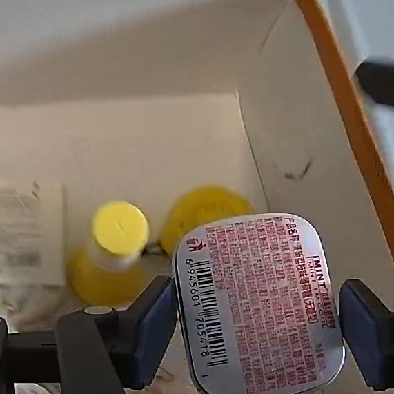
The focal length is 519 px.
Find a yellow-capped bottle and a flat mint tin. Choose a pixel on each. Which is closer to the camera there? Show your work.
Yellow-capped bottle: pixel (117, 253), depth ≈ 19.3 cm
Flat mint tin: pixel (262, 294), depth ≈ 13.3 cm
Comparison: 13.3 < 19.3
Closer: flat mint tin
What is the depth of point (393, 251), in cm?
20.9
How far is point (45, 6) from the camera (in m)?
0.230
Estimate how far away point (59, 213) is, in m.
0.247
